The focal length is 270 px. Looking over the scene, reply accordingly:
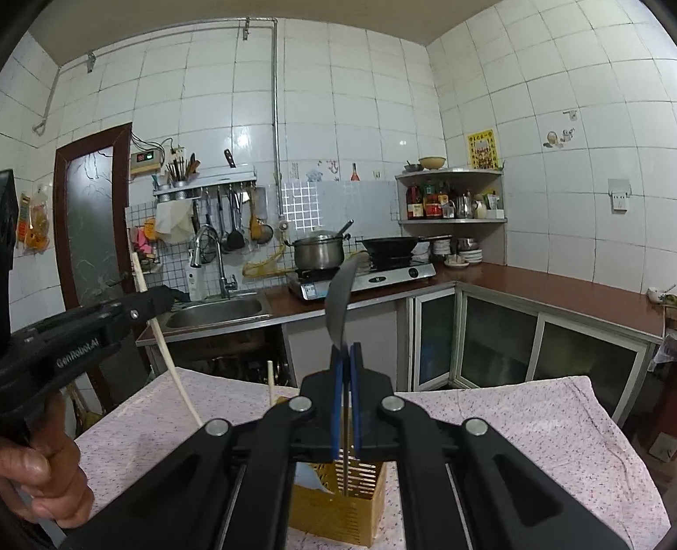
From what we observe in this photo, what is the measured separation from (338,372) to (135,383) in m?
1.880

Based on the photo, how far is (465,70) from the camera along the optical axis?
4.783ft

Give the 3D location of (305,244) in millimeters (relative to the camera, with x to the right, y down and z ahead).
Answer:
(-153, -140, 1242)

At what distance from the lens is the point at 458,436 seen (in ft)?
0.214

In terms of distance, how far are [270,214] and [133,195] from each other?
865 millimetres

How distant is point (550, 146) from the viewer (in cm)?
108.0

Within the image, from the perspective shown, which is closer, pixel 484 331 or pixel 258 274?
pixel 484 331

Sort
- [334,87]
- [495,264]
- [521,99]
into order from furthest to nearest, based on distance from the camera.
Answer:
[495,264] → [334,87] → [521,99]

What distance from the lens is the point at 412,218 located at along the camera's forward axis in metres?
1.807

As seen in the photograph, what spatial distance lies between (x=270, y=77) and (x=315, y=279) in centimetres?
134.8

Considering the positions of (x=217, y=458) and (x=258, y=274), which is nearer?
(x=217, y=458)

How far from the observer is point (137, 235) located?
1197 mm

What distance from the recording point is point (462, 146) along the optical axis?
5.726 ft

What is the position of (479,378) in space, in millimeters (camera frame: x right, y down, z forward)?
(787, 576, 1281)

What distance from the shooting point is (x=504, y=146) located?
139.9 cm

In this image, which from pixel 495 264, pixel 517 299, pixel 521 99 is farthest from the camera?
pixel 495 264

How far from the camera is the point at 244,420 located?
17.53 inches

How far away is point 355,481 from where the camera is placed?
26.5 cm

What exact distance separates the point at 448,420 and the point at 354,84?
1.989 meters

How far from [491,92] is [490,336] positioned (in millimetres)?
1624

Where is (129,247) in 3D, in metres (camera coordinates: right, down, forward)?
(-1.196, -0.163, 1.201)

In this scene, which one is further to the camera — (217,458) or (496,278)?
(496,278)

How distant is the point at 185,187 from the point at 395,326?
4.349 ft
